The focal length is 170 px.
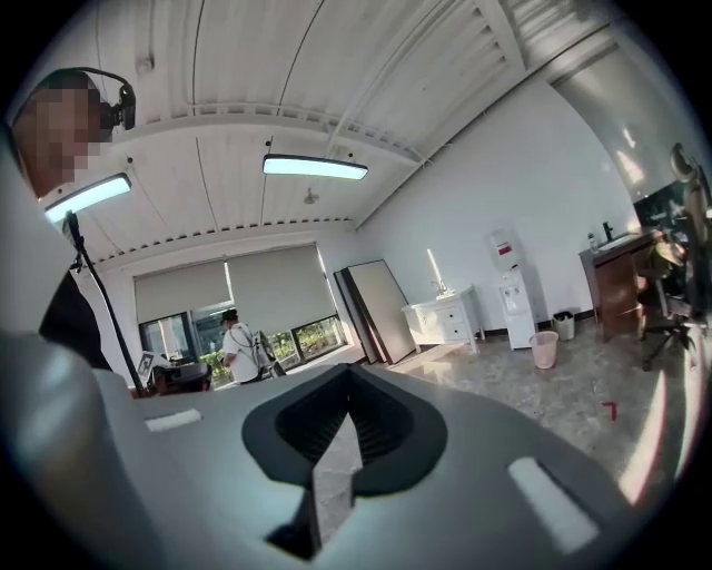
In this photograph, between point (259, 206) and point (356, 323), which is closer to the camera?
point (259, 206)

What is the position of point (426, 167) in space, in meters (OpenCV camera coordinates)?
(1.221, -1.806, 2.219)

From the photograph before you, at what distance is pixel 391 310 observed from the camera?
9.751ft

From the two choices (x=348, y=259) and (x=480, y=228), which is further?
(x=348, y=259)

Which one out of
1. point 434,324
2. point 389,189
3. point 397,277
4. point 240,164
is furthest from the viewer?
point 397,277

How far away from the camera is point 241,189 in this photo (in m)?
1.821

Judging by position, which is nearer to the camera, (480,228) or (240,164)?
(240,164)

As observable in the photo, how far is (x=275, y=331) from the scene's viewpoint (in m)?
2.697

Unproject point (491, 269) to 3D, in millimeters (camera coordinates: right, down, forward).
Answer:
(1888, -152, 1841)

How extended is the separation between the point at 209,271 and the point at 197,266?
250 mm

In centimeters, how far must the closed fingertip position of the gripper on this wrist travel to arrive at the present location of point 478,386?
190.4

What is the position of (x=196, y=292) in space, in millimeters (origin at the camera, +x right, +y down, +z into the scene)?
(-2554, 182, 2212)

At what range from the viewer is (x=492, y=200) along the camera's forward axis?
161.7 centimetres

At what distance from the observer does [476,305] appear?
6.858 feet

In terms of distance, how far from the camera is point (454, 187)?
6.490ft

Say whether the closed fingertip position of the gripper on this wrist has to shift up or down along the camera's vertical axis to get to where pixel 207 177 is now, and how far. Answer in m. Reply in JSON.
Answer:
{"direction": "up", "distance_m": 1.237}

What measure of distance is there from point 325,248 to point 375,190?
1522mm

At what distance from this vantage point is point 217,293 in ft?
7.848

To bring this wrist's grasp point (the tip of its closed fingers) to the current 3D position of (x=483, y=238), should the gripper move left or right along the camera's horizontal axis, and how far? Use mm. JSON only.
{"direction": "right", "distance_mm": 1784}

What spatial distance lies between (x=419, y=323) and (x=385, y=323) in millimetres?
588

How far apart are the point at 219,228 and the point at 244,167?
4.308 feet

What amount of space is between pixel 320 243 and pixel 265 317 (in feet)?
5.964

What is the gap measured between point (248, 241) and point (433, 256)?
10.558 ft

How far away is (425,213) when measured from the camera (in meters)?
2.477

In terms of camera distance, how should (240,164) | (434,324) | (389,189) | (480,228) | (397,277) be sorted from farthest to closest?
(397,277)
(389,189)
(434,324)
(480,228)
(240,164)

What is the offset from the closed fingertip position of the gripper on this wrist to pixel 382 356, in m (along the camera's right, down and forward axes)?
(0.568, 1.252, 2.613)

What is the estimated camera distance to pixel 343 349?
3068 mm
